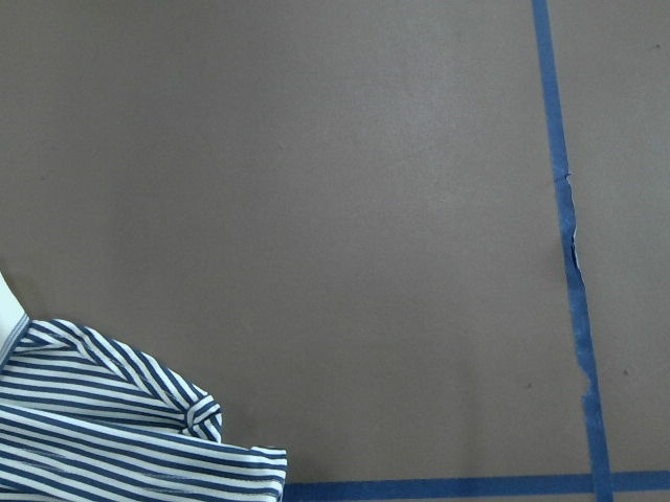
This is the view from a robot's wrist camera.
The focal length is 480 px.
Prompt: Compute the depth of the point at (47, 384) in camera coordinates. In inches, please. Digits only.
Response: 11

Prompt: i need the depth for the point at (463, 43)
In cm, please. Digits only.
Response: 32

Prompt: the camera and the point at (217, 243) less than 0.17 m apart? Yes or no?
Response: no

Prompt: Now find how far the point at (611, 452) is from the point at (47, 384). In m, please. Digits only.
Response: 0.32

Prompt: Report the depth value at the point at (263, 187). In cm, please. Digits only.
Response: 30

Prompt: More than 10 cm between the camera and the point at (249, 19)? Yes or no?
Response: yes

